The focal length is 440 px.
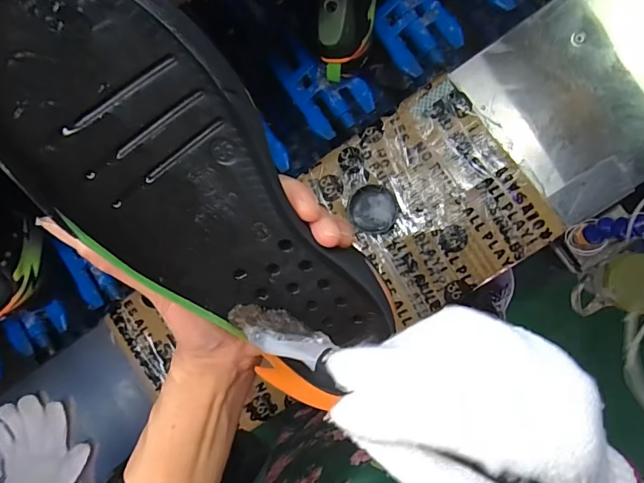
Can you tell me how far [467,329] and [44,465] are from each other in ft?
2.291

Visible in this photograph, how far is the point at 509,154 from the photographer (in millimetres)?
508

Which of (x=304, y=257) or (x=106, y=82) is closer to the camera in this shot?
(x=106, y=82)

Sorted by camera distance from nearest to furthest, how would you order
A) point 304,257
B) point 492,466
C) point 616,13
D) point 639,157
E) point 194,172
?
point 492,466, point 194,172, point 304,257, point 639,157, point 616,13

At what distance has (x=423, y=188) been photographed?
53.1 centimetres

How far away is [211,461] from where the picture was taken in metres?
0.281

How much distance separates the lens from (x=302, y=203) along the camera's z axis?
20.8cm

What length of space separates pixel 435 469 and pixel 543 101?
1.553ft

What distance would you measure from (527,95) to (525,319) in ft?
2.640

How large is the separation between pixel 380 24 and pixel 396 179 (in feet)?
0.716

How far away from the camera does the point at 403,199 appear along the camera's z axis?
0.534 meters

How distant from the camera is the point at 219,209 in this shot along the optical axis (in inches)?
8.40

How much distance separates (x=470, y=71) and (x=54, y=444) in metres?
0.755

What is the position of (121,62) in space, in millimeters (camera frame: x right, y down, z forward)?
(-75, -67, 170)

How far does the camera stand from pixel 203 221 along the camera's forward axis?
0.710 ft

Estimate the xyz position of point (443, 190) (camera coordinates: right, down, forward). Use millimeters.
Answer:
(150, -63, 526)

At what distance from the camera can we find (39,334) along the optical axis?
68.5 cm

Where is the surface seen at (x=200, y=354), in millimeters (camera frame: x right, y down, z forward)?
(-68, 64, 252)

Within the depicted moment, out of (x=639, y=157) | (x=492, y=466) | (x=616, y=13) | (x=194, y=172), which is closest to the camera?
(x=492, y=466)

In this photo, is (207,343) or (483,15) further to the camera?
(483,15)

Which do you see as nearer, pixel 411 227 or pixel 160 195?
pixel 160 195

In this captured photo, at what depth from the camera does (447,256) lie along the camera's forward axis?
52.5cm

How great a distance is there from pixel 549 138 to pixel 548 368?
415 millimetres
